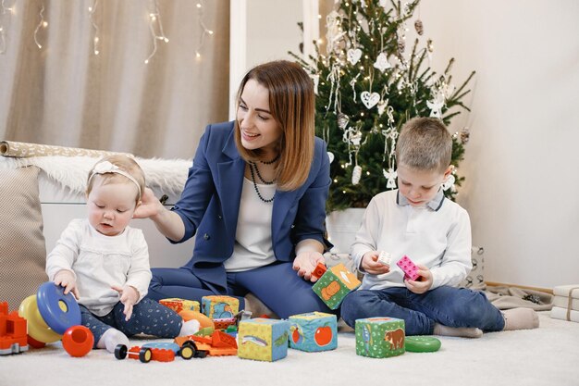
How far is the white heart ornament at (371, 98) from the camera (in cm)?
295.1
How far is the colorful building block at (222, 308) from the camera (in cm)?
190.6
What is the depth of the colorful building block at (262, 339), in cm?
149.8
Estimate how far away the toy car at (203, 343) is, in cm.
159.1
